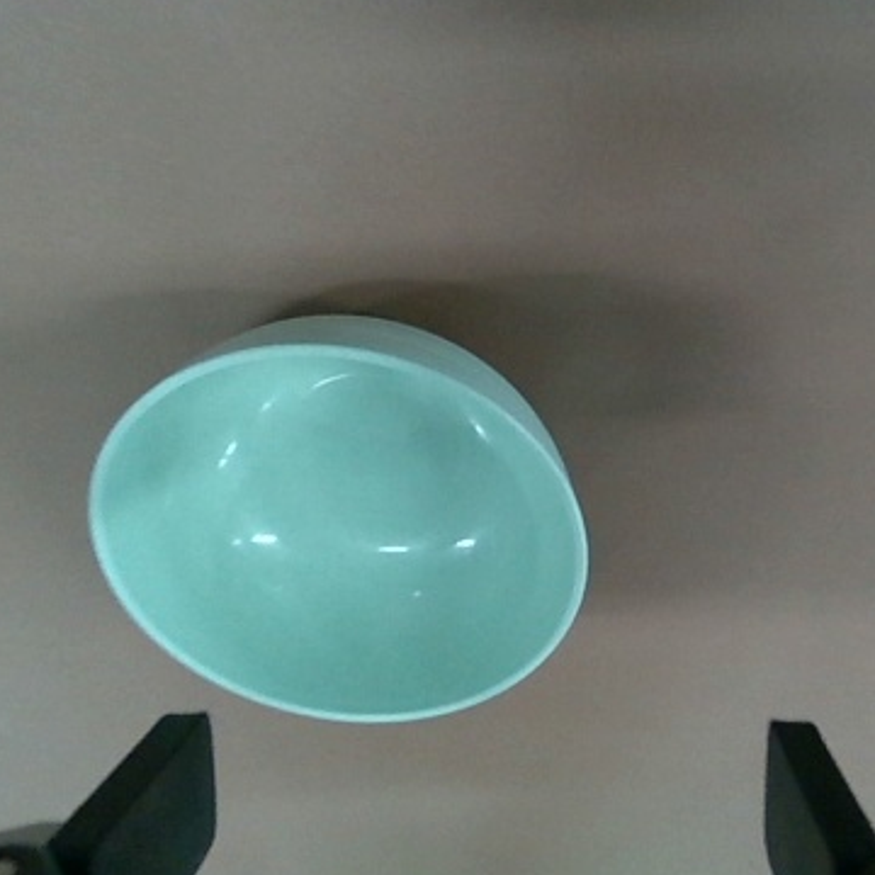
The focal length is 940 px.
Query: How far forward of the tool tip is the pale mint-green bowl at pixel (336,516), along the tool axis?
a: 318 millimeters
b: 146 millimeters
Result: b
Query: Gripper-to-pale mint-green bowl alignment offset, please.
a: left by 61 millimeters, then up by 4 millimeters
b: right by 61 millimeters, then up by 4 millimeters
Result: a
